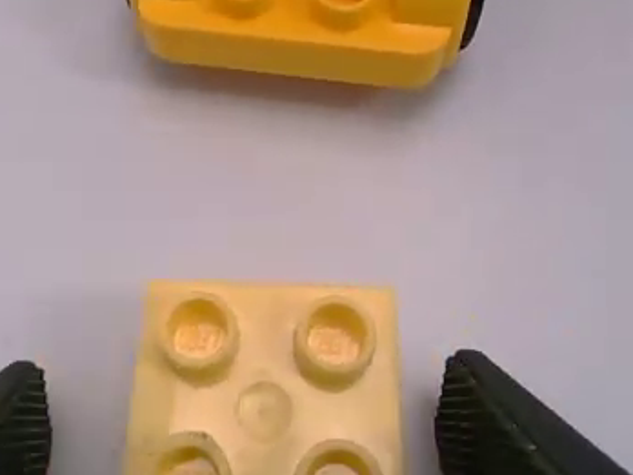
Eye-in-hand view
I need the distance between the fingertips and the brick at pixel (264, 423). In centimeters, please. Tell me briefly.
It measures 1.3 cm.
